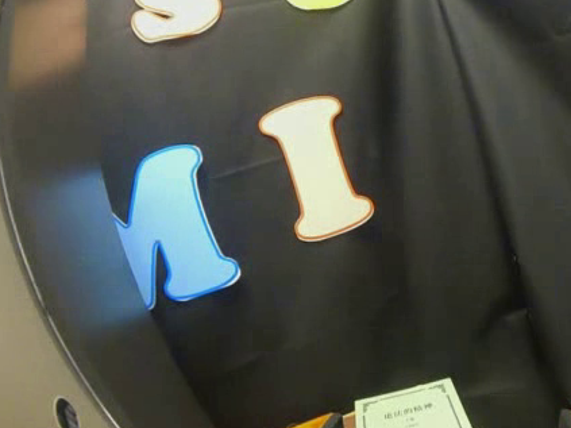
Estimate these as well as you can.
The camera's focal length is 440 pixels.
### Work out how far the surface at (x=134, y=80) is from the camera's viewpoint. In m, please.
0.756 m

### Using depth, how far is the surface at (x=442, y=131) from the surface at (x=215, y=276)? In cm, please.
53.8 cm

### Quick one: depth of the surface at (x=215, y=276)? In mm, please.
775 mm

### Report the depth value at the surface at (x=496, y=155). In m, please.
0.740 m

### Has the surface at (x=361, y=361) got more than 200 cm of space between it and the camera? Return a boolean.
False

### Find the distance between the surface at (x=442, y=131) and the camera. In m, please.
0.804 m

